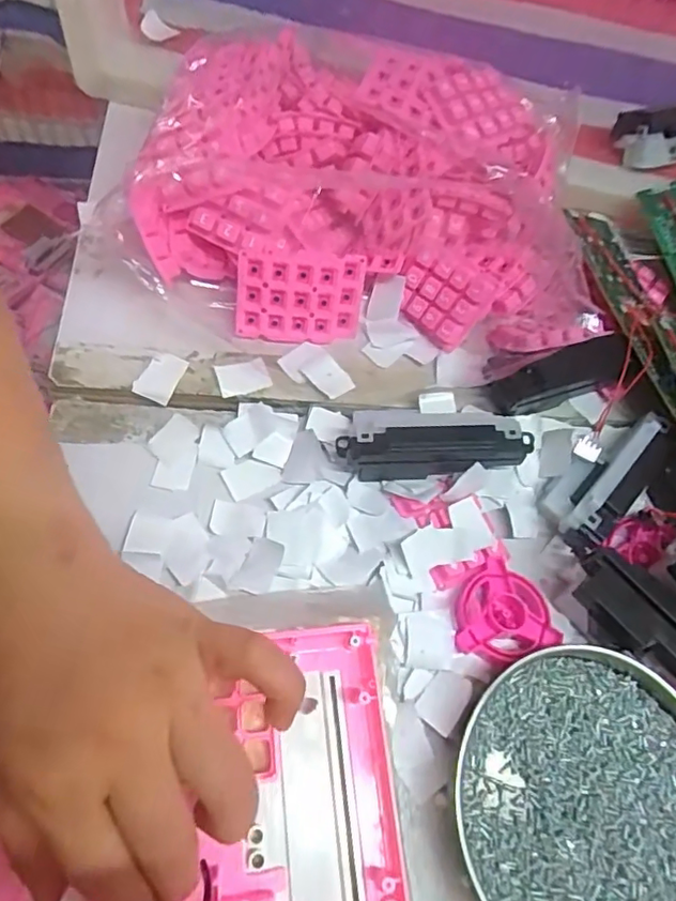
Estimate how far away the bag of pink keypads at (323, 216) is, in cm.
36.9
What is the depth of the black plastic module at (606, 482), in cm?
34.8
